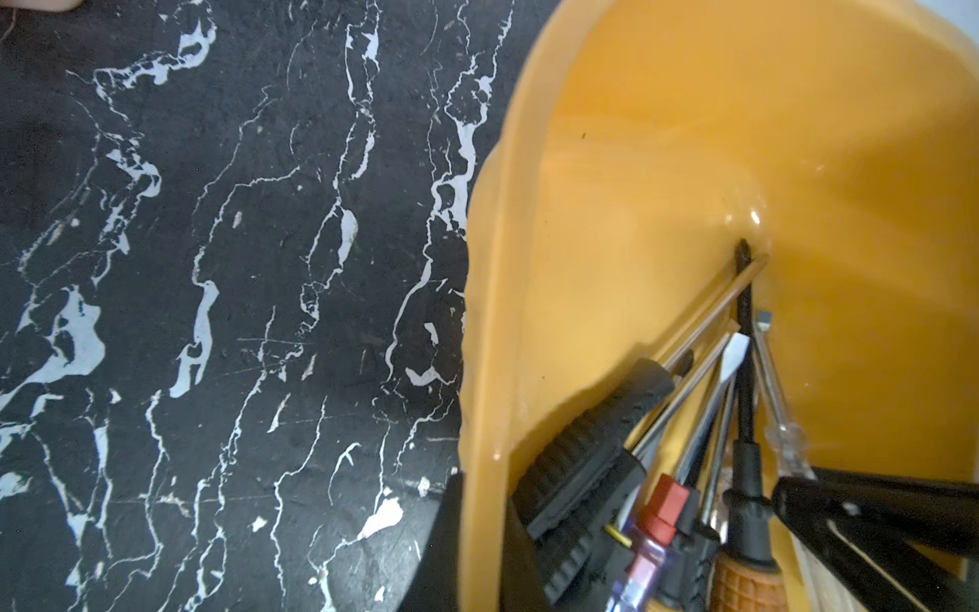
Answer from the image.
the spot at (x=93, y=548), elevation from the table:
0.0 centimeters
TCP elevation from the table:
7.3 centimeters
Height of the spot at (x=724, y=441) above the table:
2.9 centimeters
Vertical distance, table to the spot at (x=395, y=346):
0.0 centimeters
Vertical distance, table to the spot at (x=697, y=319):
2.9 centimeters
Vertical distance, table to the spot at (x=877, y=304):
5.2 centimeters
